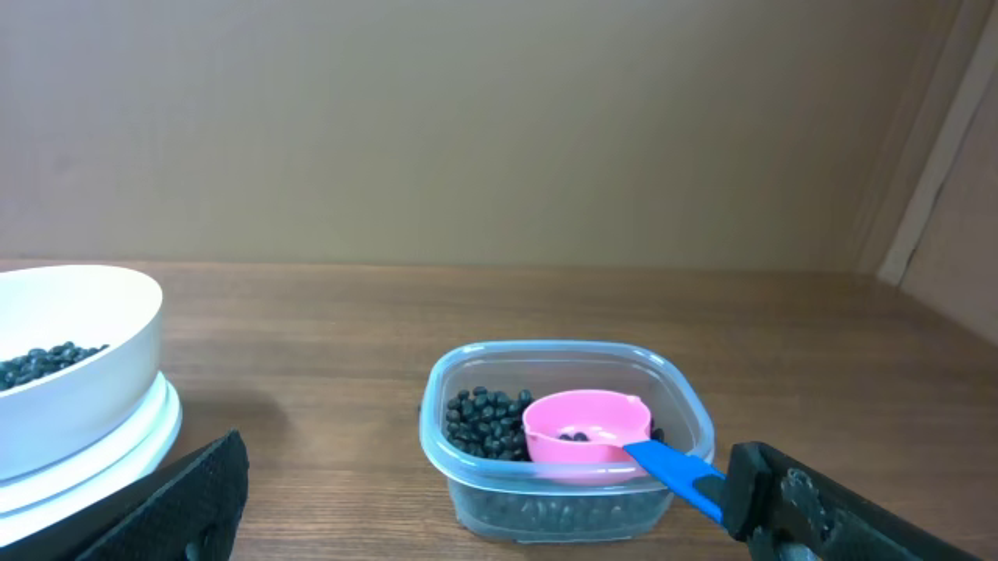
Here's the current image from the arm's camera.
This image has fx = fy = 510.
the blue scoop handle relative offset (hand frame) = right 8 cm, down 10 cm, forward 10 cm
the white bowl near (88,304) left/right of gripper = left
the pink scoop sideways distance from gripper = right 7 cm
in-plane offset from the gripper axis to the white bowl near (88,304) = left 29 cm, down 10 cm
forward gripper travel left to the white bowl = 25 cm
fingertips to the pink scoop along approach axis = 19 cm
